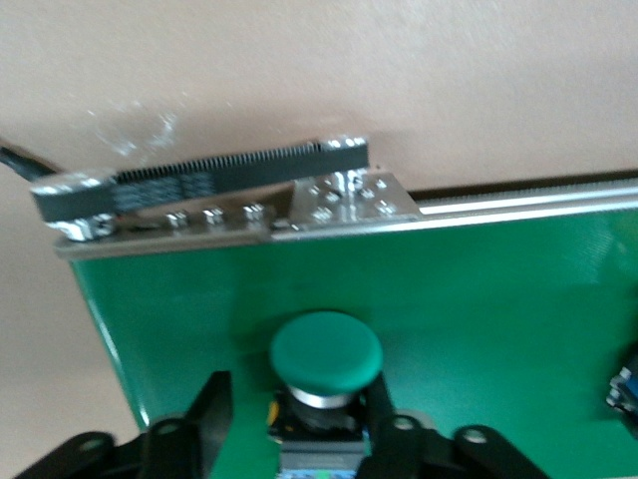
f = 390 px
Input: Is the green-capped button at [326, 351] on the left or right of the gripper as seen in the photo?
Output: Right.
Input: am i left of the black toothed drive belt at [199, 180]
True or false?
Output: False.
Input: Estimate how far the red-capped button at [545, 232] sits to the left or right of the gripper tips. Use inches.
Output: Red-capped button not visible.
